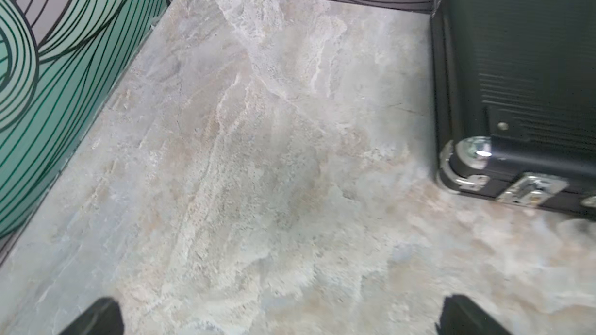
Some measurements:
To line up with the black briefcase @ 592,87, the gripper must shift right.
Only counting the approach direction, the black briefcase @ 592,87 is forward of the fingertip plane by 0.160 metres.
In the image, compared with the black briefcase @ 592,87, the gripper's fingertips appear lower.
